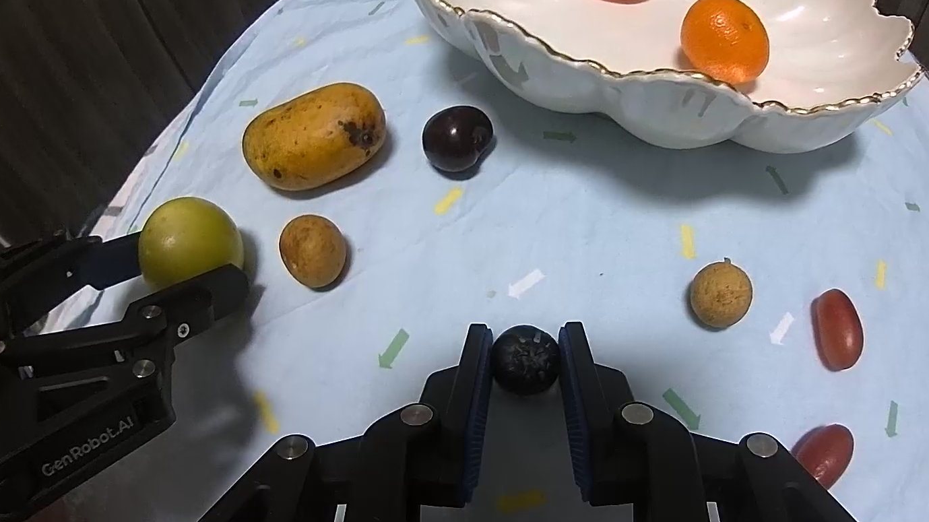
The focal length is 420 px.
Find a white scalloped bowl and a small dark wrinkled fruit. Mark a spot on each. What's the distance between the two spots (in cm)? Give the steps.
White scalloped bowl: pixel (660, 114), depth ≈ 11.7 cm
Small dark wrinkled fruit: pixel (525, 361), depth ≈ 11.1 cm
Difference across the image ≈ 8.2 cm
Depth difference = 11.7 − 11.1 = 0.6 cm
Distance = √(difference across the image² + depth difference²) = √(8.2² + 0.6²) = 8.2 cm
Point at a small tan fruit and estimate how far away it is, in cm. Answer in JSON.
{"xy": [721, 294], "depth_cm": 11.9}
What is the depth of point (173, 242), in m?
0.110
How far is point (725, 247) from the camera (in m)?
0.146
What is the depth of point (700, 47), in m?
0.170
